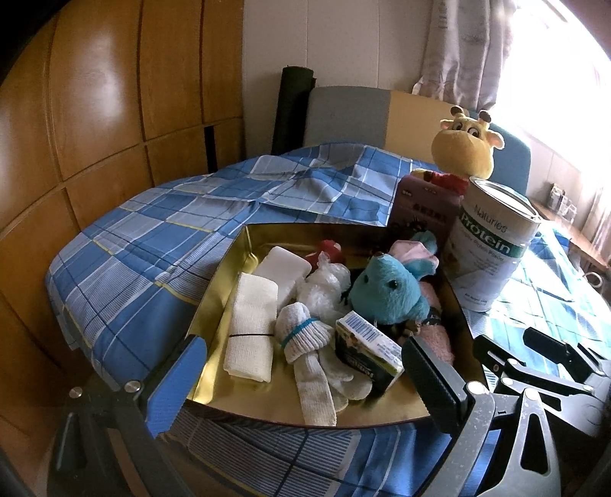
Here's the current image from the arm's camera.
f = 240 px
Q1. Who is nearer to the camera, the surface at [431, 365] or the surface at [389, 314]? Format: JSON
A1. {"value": "surface at [431, 365]"}

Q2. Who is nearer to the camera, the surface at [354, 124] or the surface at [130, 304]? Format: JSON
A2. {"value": "surface at [130, 304]"}

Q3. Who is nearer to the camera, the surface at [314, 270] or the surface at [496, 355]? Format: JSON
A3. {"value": "surface at [496, 355]"}

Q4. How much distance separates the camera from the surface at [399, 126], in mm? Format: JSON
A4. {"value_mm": 809}

